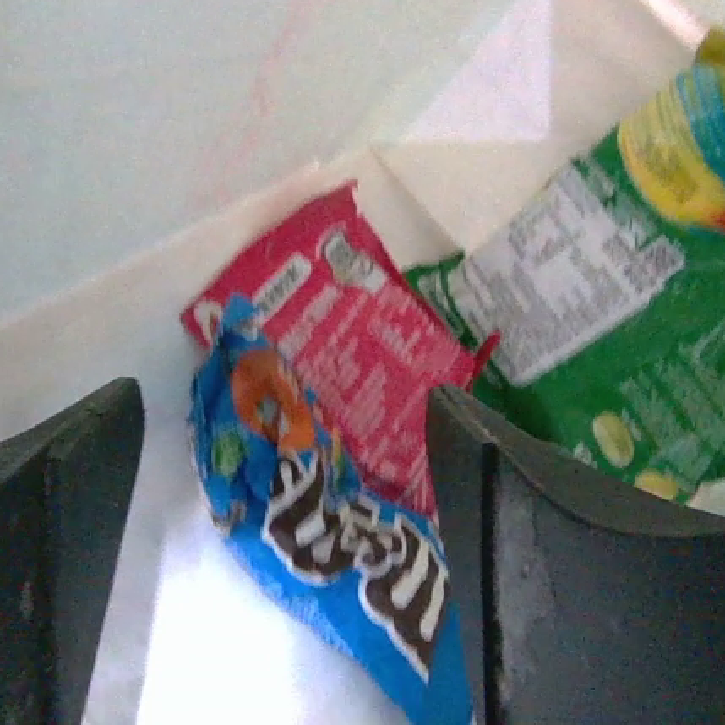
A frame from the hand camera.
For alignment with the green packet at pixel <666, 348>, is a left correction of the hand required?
no
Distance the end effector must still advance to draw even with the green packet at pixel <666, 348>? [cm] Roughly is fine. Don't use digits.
five centimetres
